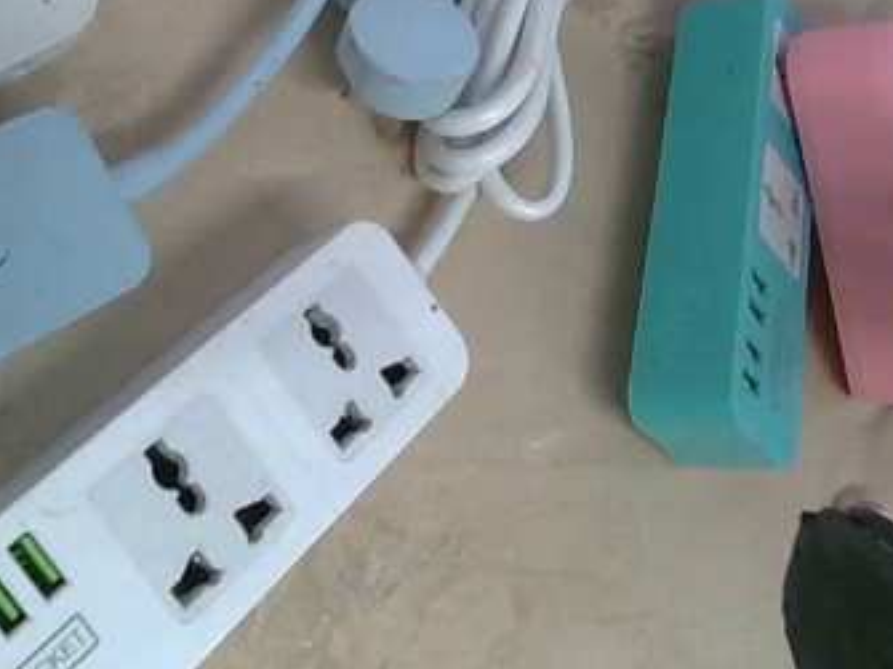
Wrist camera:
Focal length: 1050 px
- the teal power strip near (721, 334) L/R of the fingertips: right
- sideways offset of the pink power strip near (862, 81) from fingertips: 17.3 cm to the right
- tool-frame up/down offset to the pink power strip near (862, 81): 3.2 cm down
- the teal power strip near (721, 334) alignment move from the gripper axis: 11.7 cm to the right; 8.7 cm down
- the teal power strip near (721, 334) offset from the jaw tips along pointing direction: 17.8 cm
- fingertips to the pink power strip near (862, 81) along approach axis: 23.7 cm
